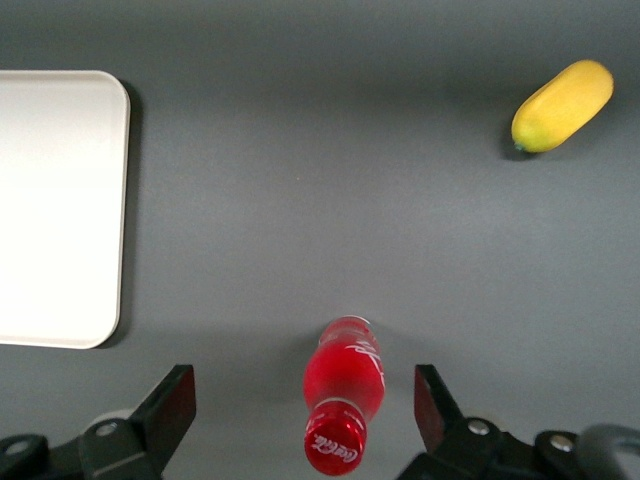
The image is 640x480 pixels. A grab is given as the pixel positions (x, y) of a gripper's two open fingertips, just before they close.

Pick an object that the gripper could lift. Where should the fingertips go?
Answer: [[524, 86], [580, 139]]

